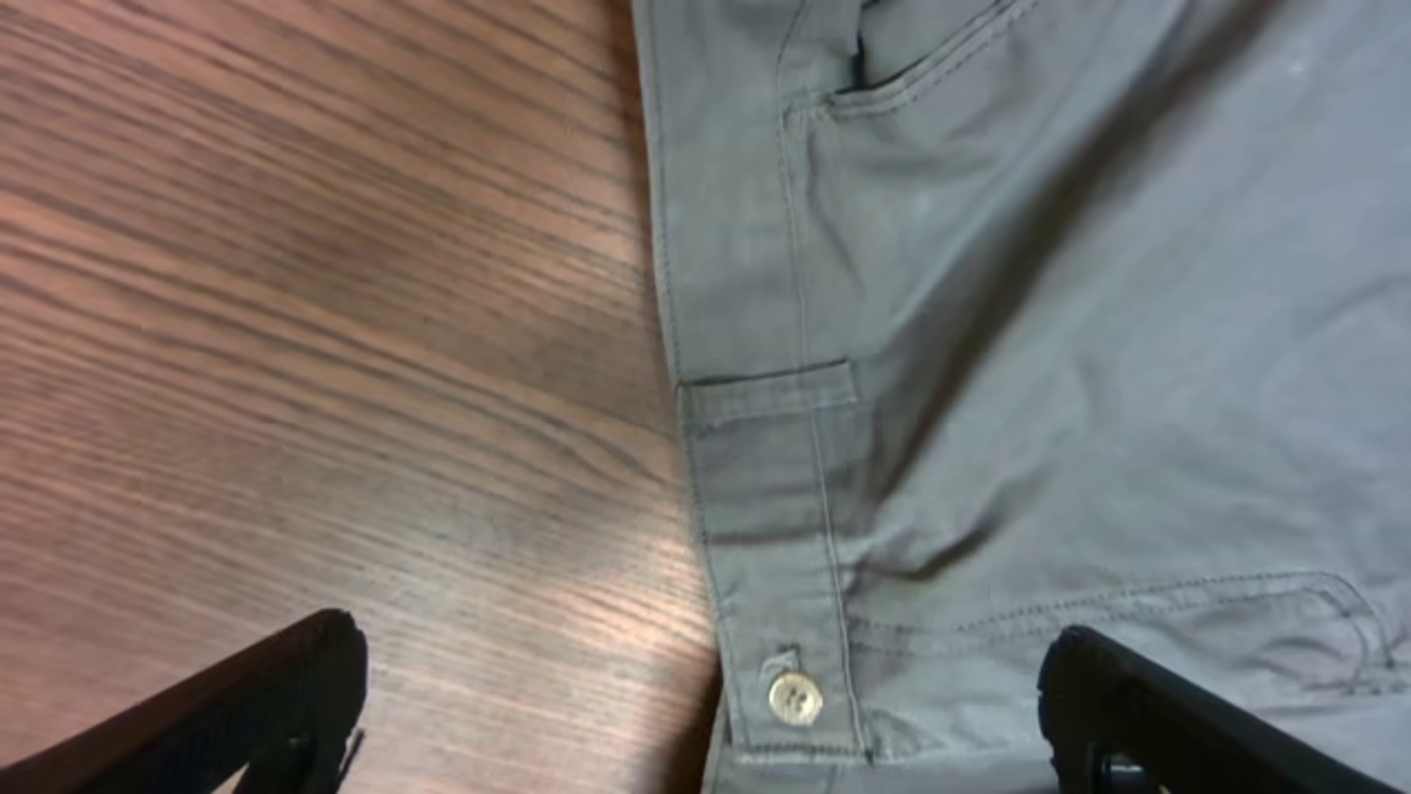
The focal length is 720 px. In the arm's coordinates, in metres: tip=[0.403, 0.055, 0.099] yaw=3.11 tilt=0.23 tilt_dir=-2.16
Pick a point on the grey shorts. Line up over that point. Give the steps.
Grey shorts: pixel (1030, 212)
Spot straight below the gripper: (658, 417)
Error right in the picture: about 0.101 m
Error up in the picture: about 0.057 m
Picture right, in the arm's axes = (cos(yaw), sin(yaw)) = (cos(3.11), sin(3.11)) = (-1.000, 0.032)
Picture up, in the arm's axes = (-sin(yaw), cos(yaw)) = (-0.032, -1.000)
Move = error right * picture right + error up * picture up = 0.101 * (-1.000, 0.032) + 0.057 * (-0.032, -1.000) = (-0.103, -0.054) m
New position = tip + move = (0.403, 0.055) + (-0.103, -0.054) = (0.300, 0.001) m
Distance to move = sqrt((-0.103)^2 + (-0.054)^2) = 0.116 m
Lined up to begin with (within 0.02 m)? 0.116 >= 0.02, so no
